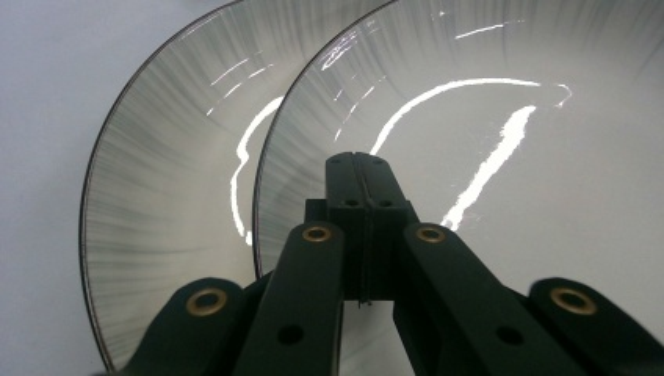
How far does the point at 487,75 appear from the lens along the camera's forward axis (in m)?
0.160

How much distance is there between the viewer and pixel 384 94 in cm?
14.8

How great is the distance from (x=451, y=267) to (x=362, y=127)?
0.303 feet

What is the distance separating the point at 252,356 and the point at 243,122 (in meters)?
0.107

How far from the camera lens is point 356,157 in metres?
0.109

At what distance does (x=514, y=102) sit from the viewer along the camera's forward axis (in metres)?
0.156

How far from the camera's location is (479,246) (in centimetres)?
12.4

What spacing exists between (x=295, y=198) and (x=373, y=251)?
0.045 meters

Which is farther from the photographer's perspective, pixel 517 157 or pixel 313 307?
pixel 517 157

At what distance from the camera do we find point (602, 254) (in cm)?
12.6

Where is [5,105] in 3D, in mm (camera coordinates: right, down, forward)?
(-137, -35, 142)

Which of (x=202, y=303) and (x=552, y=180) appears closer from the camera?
(x=202, y=303)

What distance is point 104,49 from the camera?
0.161m

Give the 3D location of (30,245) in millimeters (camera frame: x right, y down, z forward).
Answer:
(-110, 21, 123)

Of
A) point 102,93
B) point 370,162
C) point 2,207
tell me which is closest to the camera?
point 370,162

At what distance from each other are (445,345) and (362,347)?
0.204 ft

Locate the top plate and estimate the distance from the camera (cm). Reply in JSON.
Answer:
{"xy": [548, 202], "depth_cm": 13.5}

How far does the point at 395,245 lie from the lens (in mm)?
79
